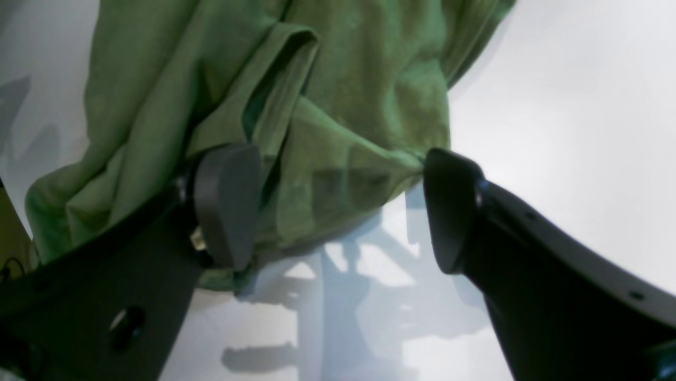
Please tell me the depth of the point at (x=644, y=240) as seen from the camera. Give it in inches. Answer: It's 5.0 in away.
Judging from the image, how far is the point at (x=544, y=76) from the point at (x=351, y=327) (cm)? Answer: My estimate is 16.1 cm.
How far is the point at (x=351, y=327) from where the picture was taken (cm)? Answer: 16.6 cm from the camera.
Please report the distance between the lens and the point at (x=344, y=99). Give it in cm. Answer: Maybe 12.9 cm.
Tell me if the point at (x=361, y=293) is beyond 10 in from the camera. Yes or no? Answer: No
